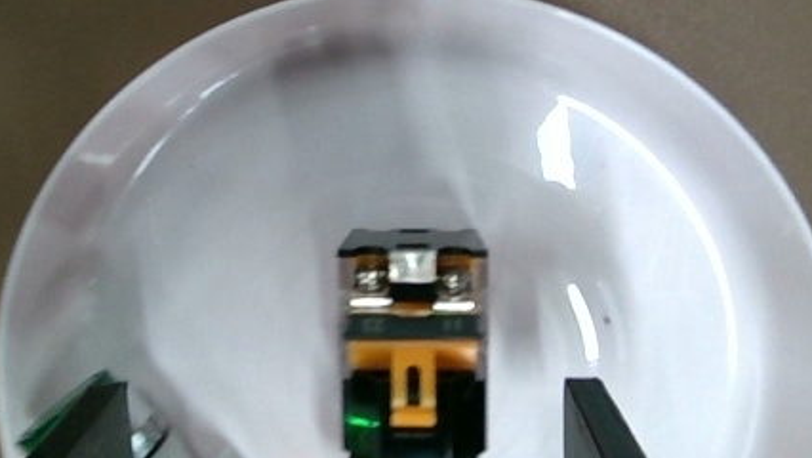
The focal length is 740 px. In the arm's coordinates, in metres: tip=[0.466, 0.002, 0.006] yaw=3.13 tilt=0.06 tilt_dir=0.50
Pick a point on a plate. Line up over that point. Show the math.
Plate: pixel (654, 264)
Spot straight below the gripper: (346, 393)
Offset right in the image ~ 0.070 m
Offset up in the image ~ 0.026 m
Image right, in the arm's axes = (cos(yaw), sin(yaw)) = (cos(3.13), sin(3.13)) = (-1.000, 0.012)
Image up, in the arm's axes = (-sin(yaw), cos(yaw)) = (-0.012, -1.000)
Move = offset right * image right + offset up * image up = 0.070 * (-1.000, 0.012) + 0.026 * (-0.012, -1.000) = (-0.070, -0.025) m
New position = tip + move = (0.466, 0.002) + (-0.070, -0.025) = (0.396, -0.023) m
Distance to move = sqrt((-0.070)**2 + (-0.025)**2) = 0.074 m
Lined up before the move (within 0.02 m)? 0.074 >= 0.02, so no
